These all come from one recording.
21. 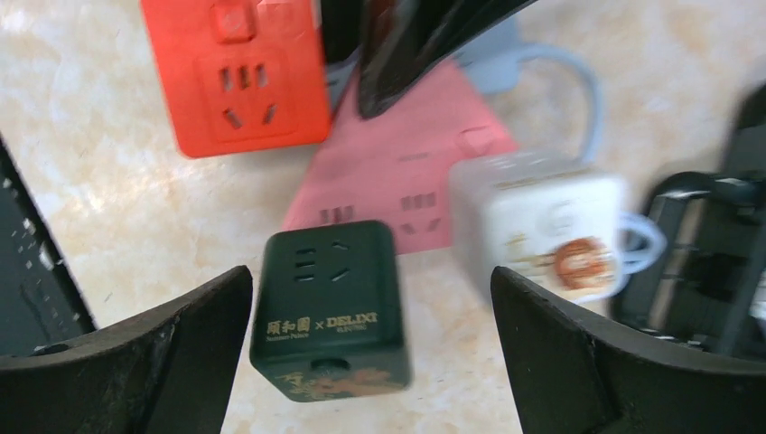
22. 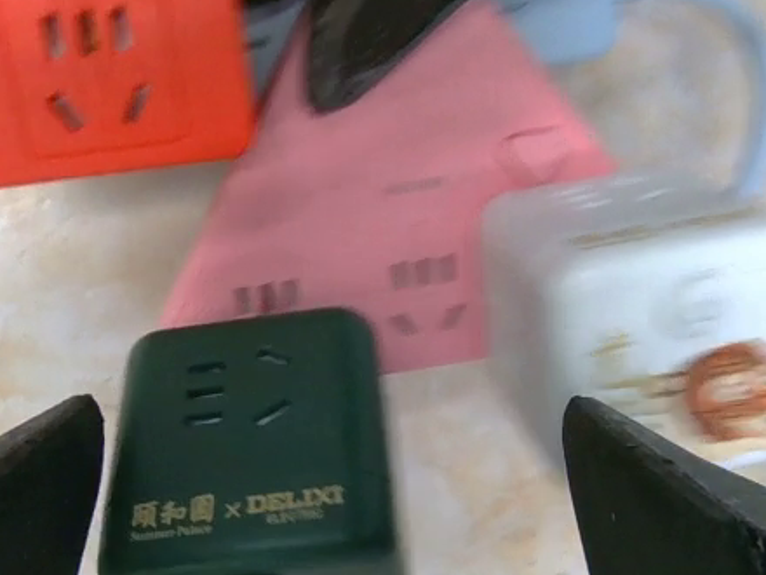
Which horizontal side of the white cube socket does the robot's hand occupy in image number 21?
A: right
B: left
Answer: B: left
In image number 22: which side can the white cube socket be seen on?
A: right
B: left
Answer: A: right
